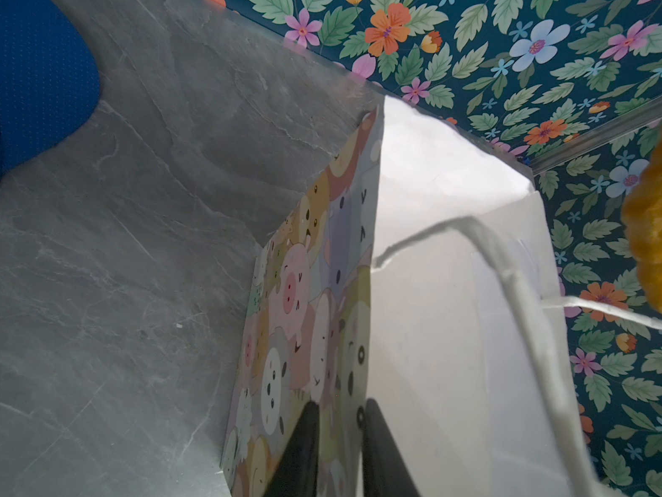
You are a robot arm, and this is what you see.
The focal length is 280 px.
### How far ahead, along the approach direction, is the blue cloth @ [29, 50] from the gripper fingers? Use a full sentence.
Along the gripper's pointing direction, the blue cloth @ [29, 50] lies ahead of the fingertips by 24.7 cm.

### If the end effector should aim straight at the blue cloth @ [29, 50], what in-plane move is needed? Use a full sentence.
To face the blue cloth @ [29, 50] head-on, the hand should translate 28.1 cm left and 12.9 cm up.

